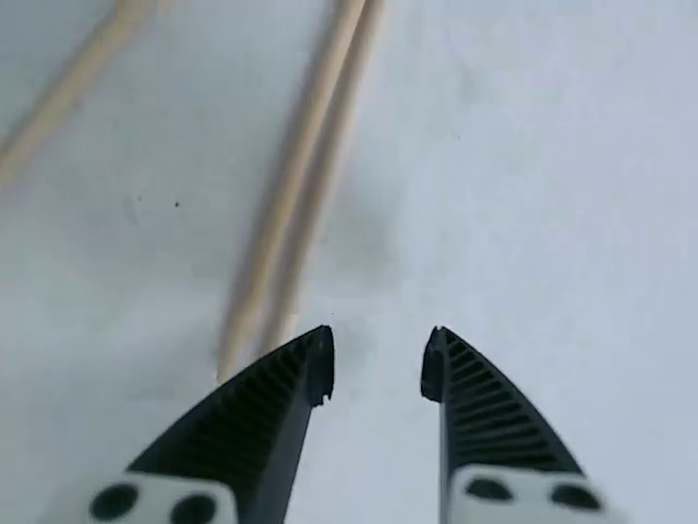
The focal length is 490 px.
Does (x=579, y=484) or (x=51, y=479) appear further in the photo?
(x=51, y=479)

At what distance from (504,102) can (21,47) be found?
0.131 meters

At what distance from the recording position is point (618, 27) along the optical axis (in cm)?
14.8

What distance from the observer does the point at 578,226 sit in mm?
161

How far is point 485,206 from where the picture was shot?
15.4 centimetres

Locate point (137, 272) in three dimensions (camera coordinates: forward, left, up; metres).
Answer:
(0.142, 0.059, -0.005)

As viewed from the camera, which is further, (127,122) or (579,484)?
(127,122)

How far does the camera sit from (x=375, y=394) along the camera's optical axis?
16.3cm

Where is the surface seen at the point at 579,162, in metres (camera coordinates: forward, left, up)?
(0.156, -0.074, 0.029)

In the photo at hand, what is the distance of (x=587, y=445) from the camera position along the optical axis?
0.182 metres

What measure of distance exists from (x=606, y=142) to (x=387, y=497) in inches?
5.45

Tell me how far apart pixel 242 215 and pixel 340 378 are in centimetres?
6.1

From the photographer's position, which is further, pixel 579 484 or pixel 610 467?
pixel 610 467

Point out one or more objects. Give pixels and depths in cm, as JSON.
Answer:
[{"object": "single chopstick", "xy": [67, 86], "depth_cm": 12.8}]

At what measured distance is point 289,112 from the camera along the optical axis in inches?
5.44

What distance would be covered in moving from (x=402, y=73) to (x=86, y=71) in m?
0.084

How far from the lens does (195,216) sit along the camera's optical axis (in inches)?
5.57

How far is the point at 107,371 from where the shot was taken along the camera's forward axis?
146 millimetres
